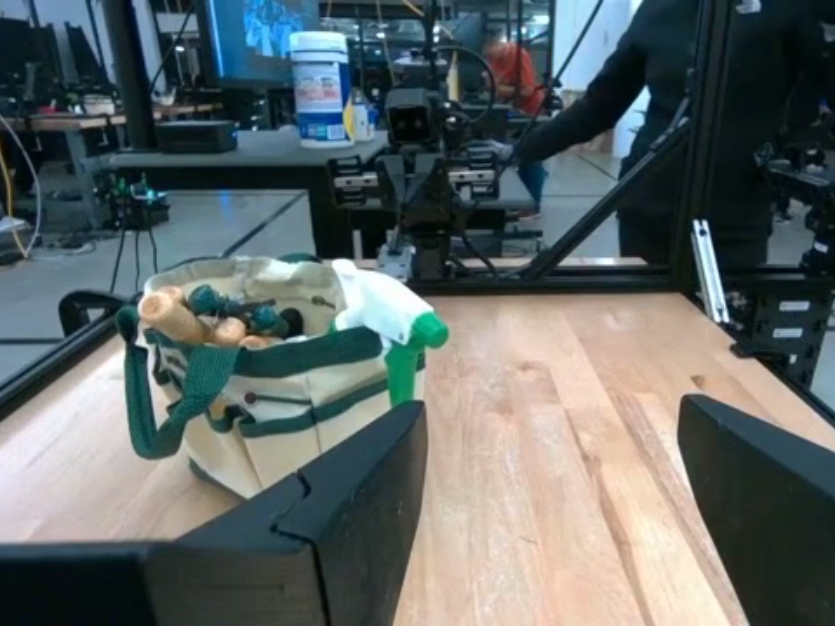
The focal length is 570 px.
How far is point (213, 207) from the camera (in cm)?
481.8
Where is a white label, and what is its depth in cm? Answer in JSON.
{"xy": [315, 72], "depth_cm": 104.9}
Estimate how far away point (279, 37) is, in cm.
114.1
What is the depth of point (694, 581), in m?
0.329
